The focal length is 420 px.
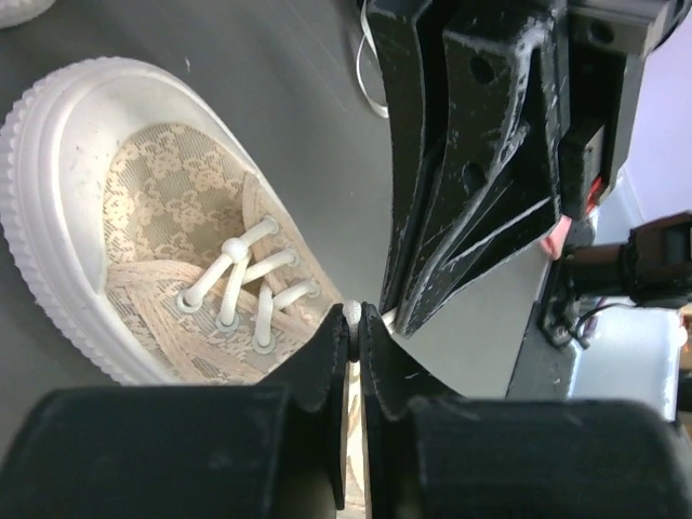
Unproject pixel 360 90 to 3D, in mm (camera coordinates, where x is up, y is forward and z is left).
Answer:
(120, 297, -6)

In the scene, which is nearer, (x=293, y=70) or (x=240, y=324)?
(x=240, y=324)

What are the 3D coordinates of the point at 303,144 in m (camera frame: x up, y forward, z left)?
(0.071, 0.258, 0.030)

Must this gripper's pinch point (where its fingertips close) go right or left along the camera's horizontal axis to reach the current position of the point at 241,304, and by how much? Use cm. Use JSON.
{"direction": "left", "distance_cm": 4.3}

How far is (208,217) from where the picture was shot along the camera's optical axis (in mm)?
179

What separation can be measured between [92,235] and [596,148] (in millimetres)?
166

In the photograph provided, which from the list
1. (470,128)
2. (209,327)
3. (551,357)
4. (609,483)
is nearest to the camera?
(609,483)

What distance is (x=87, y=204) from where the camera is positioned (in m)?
0.14

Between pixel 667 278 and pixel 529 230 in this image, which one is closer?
pixel 529 230

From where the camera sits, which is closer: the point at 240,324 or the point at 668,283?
the point at 240,324

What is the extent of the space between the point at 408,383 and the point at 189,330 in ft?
0.33

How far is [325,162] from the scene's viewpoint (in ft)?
0.89

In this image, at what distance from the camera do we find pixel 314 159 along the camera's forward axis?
0.26m

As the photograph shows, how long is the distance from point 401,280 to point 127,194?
0.10 metres

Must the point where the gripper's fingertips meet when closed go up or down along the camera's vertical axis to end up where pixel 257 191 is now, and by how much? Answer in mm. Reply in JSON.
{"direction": "up", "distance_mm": 48}

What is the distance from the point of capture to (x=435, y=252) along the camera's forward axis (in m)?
0.15

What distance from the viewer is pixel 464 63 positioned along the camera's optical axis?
0.343 ft

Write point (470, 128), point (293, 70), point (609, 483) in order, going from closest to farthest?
point (609, 483)
point (470, 128)
point (293, 70)

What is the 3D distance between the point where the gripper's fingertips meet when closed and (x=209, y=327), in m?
0.05

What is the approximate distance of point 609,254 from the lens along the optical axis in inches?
17.98

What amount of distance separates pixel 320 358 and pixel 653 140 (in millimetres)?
786

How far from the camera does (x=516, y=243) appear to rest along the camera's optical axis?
0.17 meters

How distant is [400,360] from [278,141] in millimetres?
185

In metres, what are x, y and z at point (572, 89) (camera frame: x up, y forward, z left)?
(0.053, 0.129, -0.068)

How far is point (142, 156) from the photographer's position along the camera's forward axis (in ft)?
0.49

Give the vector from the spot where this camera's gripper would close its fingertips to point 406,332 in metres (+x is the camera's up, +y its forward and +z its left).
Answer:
(-0.011, 0.025, -0.021)

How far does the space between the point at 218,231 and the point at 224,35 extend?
119 mm
